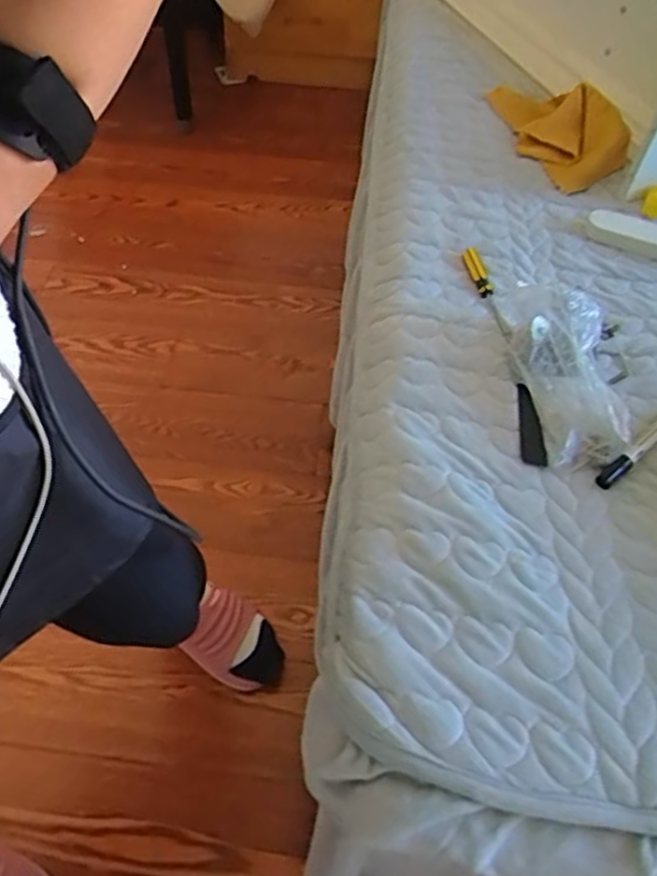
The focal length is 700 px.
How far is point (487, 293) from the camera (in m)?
0.777
